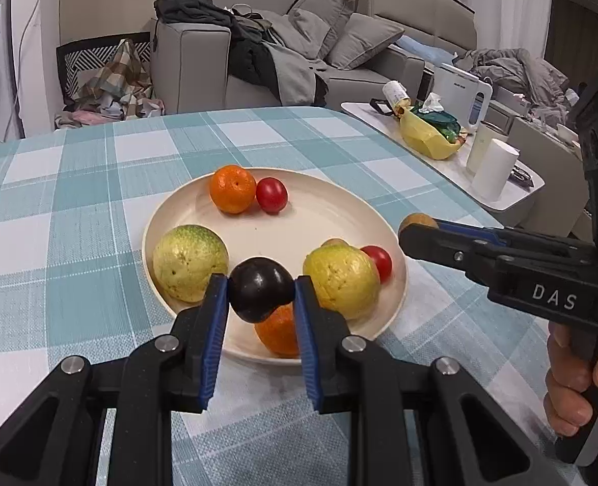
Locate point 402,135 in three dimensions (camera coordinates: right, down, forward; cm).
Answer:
(31.5, -30.7, 85.6)

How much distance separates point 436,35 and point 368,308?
10.511 feet

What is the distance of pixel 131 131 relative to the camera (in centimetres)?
42.1

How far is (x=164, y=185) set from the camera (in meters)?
0.337

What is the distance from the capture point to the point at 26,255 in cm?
21.3

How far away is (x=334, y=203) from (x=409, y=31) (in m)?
2.669

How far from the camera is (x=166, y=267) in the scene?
19.4cm

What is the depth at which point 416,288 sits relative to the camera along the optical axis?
0.291m

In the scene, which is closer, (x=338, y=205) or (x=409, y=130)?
(x=338, y=205)

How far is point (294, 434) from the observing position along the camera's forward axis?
6.88 inches

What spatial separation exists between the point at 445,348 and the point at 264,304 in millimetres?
197

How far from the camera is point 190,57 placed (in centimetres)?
100.6

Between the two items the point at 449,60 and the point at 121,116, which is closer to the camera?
the point at 121,116

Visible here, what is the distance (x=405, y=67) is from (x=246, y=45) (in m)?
1.063

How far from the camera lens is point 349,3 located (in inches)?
55.55

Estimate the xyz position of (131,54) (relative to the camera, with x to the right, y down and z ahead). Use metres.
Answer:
(-0.981, -1.107, 1.411)

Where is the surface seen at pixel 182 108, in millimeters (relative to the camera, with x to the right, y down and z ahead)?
(-481, -554, 1149)

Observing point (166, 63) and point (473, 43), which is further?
point (473, 43)

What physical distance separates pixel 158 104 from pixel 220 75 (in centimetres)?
43.7

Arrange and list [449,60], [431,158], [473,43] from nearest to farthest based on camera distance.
[431,158]
[449,60]
[473,43]

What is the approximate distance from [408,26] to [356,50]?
108.0cm

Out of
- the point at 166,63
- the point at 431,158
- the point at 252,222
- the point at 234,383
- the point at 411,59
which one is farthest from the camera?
the point at 411,59

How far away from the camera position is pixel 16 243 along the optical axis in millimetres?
217
